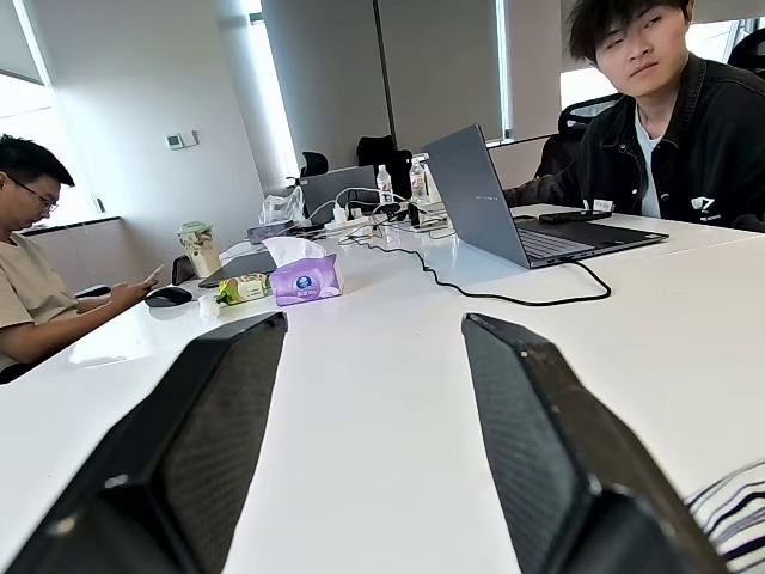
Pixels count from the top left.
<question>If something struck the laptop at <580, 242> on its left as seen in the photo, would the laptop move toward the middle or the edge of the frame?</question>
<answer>The edge</answer>
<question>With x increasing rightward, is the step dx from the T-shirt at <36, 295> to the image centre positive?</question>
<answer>Yes</answer>
